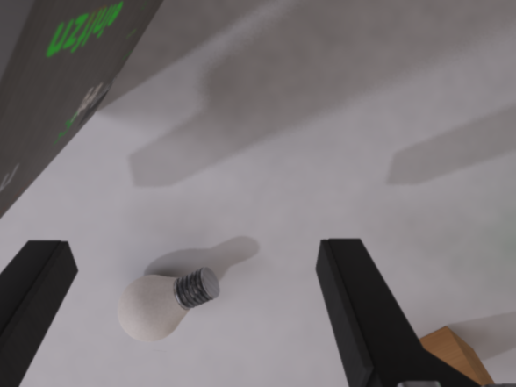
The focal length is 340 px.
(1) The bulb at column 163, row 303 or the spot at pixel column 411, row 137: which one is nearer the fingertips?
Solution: bulb at column 163, row 303
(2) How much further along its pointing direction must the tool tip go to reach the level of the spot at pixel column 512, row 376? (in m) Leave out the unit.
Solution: 0.028
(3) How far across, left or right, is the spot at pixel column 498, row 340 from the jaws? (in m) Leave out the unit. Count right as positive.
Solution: +0.137
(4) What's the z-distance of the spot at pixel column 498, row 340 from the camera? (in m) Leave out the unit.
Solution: 0.164
